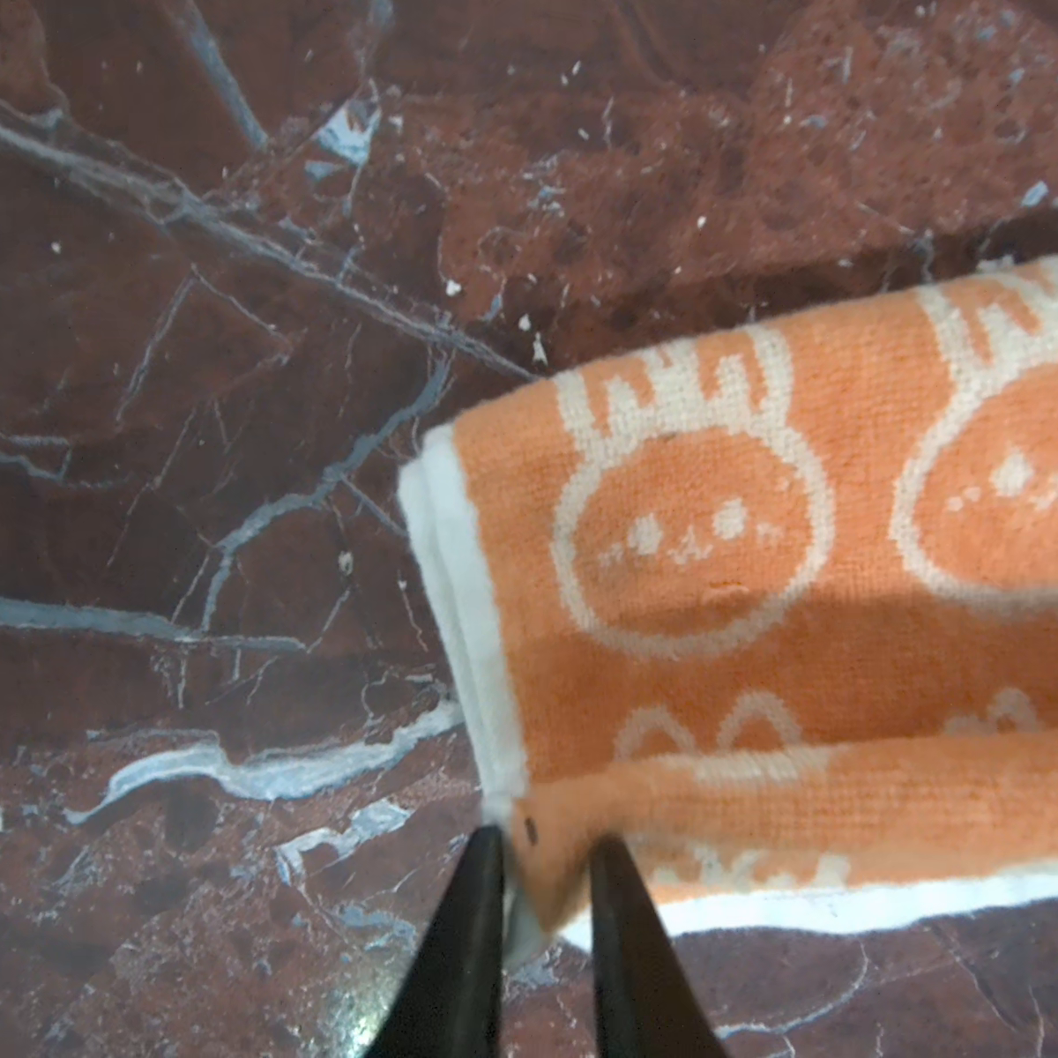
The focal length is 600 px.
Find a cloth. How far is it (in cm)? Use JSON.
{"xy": [913, 592], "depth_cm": 11.0}
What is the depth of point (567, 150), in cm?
11.2
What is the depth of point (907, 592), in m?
0.11
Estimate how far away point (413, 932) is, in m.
0.14
